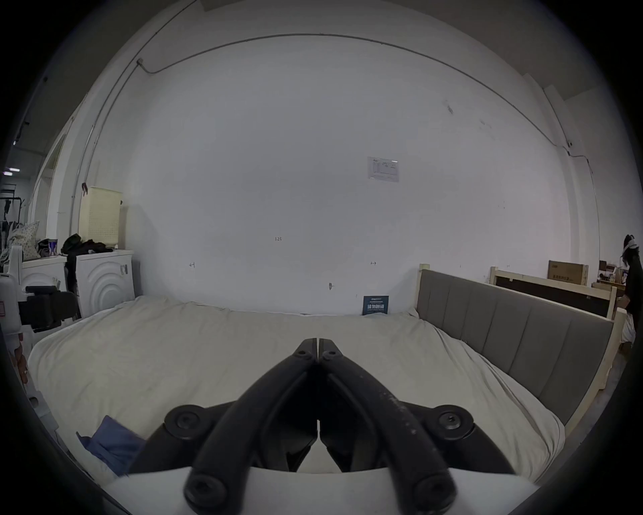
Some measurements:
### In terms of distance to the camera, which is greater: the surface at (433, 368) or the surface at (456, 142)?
the surface at (456, 142)

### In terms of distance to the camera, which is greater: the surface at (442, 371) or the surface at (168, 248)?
the surface at (168, 248)

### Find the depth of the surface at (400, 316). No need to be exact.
109 cm

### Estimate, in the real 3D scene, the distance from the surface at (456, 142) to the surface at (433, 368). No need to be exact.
171 cm

